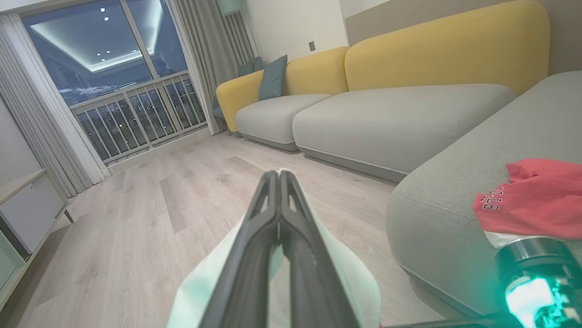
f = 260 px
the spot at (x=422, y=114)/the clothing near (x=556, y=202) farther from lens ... spot at (x=422, y=114)
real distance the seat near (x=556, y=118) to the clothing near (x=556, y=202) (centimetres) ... 50.1
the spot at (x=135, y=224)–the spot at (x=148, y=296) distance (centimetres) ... 85.5
